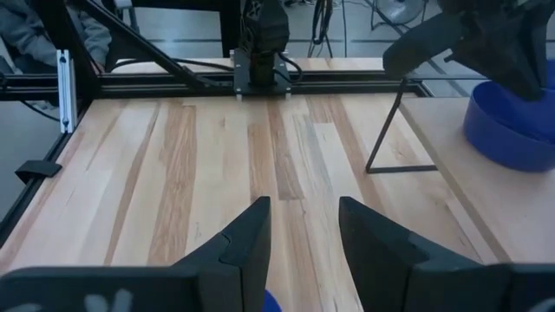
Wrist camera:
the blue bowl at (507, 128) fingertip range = 26 centimetres
